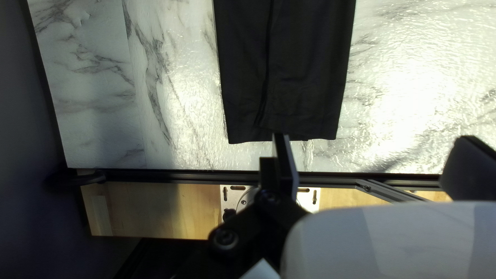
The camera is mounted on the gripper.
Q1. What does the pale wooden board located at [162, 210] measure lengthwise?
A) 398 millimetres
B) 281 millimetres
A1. B) 281 millimetres

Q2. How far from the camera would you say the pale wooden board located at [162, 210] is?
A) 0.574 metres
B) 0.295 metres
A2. A) 0.574 metres

